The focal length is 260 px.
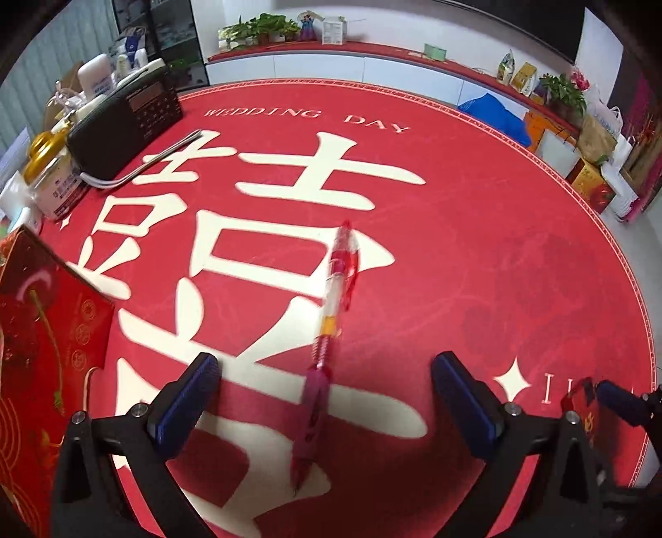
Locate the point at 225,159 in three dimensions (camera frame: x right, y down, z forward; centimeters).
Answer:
(-8.7, -10.7, 19.1)

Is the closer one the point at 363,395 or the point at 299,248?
the point at 363,395

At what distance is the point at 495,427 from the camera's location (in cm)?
5.7

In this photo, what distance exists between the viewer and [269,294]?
0.130 meters

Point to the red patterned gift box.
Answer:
(37,352)

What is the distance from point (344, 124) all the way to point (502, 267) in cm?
18.9

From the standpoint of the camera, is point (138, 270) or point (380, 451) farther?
point (138, 270)

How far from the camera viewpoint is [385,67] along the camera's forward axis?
3.179ft

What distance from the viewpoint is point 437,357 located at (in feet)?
0.345

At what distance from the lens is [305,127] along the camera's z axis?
210 mm

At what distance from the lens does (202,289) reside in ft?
0.434

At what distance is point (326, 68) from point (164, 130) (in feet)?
4.393

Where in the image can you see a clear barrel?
(326, 343)

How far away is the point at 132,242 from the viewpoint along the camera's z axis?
0.498ft

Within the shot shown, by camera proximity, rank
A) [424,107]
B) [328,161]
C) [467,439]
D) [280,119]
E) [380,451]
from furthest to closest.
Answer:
[424,107] → [280,119] → [328,161] → [380,451] → [467,439]

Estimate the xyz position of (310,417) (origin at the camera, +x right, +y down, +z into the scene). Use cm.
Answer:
(-0.6, 5.9, 9.9)

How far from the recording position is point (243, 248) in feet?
0.473

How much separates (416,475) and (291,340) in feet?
0.295

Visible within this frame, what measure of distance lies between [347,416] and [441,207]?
14.3cm
